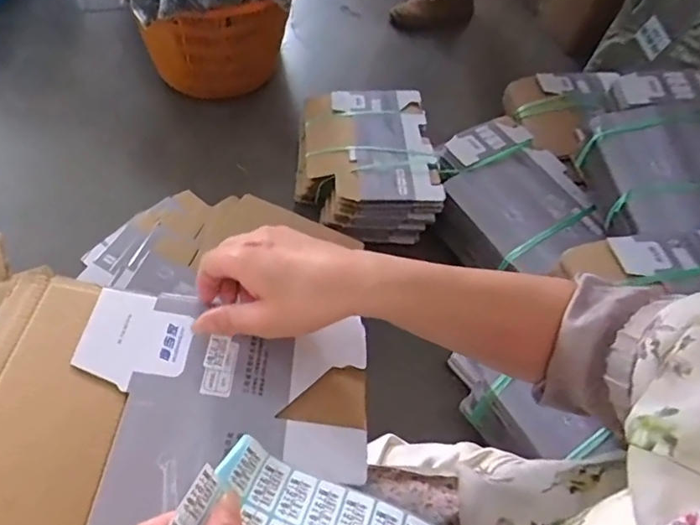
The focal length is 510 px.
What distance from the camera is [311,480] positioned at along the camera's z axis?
30.3cm

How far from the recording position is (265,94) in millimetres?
1310

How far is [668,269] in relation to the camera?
81.6 centimetres

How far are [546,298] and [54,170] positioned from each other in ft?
4.912

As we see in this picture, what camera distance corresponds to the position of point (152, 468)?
0.308 meters

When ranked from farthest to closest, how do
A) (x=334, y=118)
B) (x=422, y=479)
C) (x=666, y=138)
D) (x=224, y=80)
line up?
1. (x=224, y=80)
2. (x=334, y=118)
3. (x=666, y=138)
4. (x=422, y=479)

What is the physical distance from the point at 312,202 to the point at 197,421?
2.599 feet

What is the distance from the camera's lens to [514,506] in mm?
385

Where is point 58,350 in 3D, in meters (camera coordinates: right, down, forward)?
(-0.203, 0.062, 0.333)

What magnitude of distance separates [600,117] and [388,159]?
1.248 ft

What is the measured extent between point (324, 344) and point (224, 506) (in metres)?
0.144

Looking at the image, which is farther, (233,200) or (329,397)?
(233,200)

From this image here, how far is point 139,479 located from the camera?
304 mm

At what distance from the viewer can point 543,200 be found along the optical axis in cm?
106.3

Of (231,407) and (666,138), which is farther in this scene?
(666,138)

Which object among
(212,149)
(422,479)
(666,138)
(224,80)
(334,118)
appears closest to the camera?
(422,479)

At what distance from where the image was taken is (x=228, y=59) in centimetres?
120.1

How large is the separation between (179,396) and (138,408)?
2.8 cm

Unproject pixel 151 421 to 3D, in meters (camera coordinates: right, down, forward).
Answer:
(-0.132, 0.105, 0.324)

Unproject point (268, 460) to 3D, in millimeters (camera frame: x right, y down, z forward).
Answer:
(-50, 119, 306)

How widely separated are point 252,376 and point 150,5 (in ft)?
3.089

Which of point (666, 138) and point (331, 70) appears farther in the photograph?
point (331, 70)

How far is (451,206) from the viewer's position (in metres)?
1.023
